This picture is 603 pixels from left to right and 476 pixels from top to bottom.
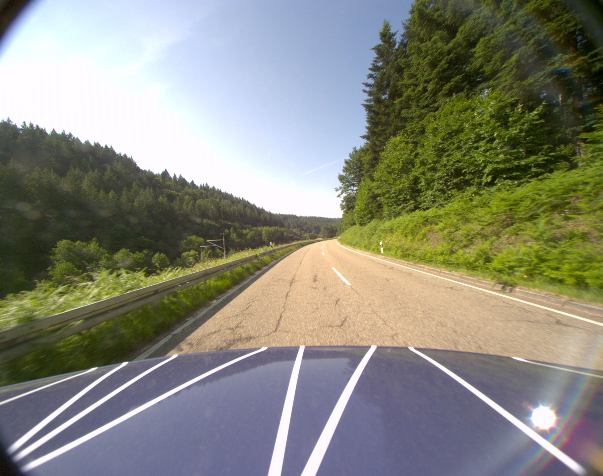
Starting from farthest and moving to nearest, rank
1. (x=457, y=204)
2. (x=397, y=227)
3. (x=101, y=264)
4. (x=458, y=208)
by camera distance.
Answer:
(x=101, y=264) > (x=397, y=227) > (x=457, y=204) > (x=458, y=208)

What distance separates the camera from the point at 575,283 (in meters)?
4.46

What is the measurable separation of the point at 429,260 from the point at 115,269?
312ft

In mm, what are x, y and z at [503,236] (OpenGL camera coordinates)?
(7312, 134, -7719)

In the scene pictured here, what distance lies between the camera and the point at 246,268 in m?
10.1

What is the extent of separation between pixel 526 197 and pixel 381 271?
595 cm

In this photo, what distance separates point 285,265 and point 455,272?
28.3 ft

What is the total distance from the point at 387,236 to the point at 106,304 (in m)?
19.9

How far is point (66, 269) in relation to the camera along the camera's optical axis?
206 feet

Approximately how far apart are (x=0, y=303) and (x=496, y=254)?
99.3 meters

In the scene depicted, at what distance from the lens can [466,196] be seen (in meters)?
12.2

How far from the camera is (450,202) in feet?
46.7

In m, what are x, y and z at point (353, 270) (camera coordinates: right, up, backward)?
(2.66, -1.59, -11.14)

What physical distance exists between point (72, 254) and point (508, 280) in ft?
343

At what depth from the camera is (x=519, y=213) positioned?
703cm

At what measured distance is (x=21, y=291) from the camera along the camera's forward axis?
5773cm

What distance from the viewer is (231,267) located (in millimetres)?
7996

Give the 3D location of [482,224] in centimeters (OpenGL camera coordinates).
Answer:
(782, 70, -919)

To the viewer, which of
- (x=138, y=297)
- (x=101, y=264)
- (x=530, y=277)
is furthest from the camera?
(x=101, y=264)

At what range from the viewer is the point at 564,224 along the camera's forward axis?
5.62m

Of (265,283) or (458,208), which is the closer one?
(265,283)

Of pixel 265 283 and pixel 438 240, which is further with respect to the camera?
pixel 438 240
